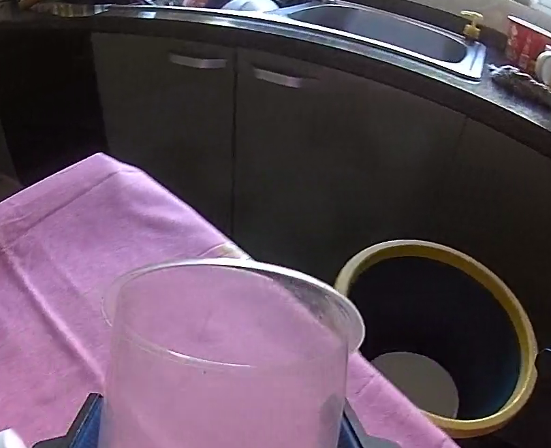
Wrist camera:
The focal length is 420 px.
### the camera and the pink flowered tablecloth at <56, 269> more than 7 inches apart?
yes

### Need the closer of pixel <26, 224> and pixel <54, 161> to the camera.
pixel <26, 224>

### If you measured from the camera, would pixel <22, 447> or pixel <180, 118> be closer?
pixel <22, 447>

